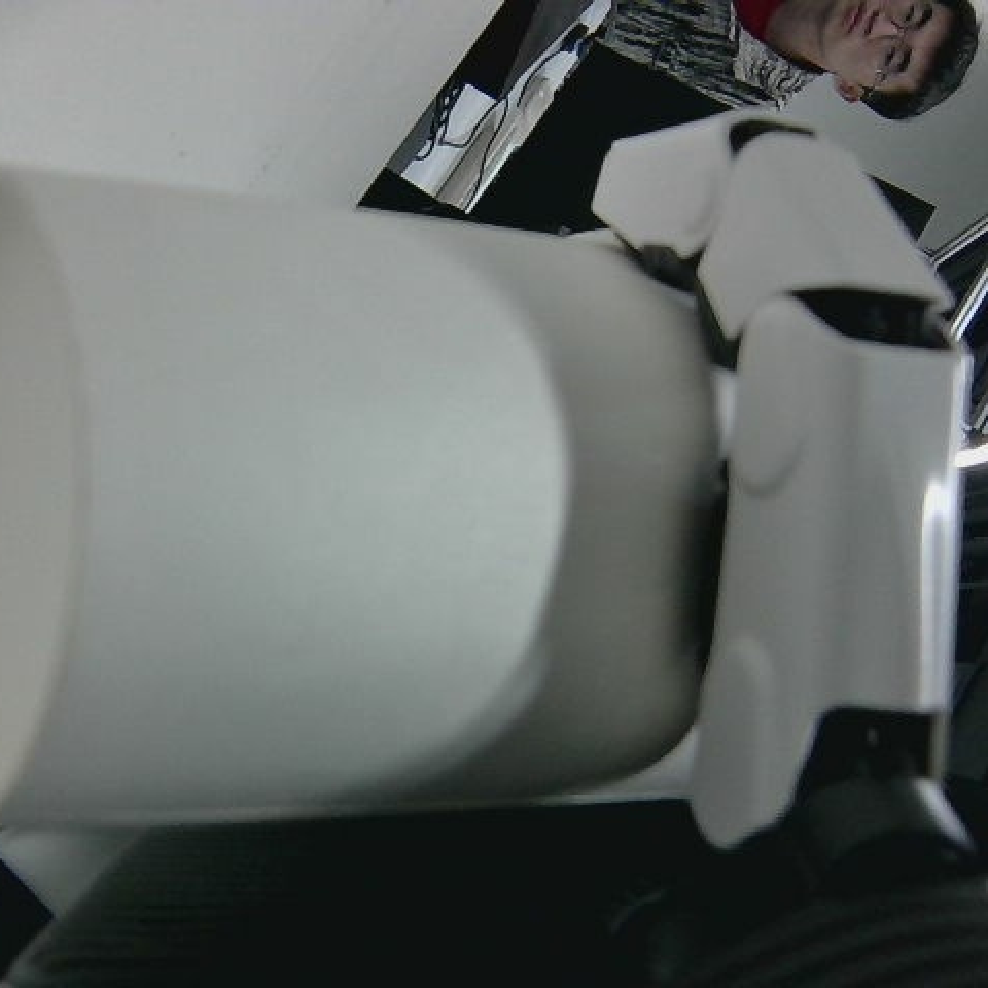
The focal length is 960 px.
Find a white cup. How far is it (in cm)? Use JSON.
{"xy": [276, 505], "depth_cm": 8.4}
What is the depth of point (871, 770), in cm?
7.8
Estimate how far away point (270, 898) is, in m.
0.09
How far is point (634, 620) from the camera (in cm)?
10.2
